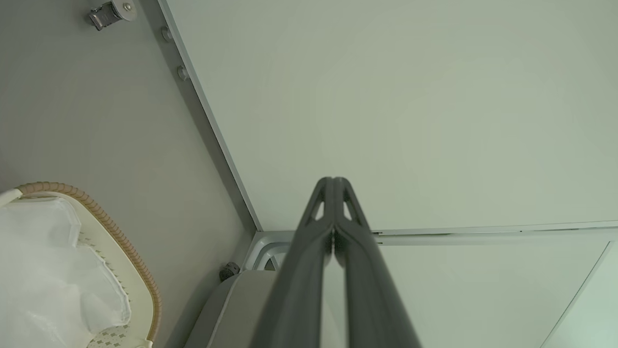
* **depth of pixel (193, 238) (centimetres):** 75
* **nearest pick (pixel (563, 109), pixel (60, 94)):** pixel (60, 94)
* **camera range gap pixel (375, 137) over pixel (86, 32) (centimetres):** 19
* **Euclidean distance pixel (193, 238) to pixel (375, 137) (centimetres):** 55
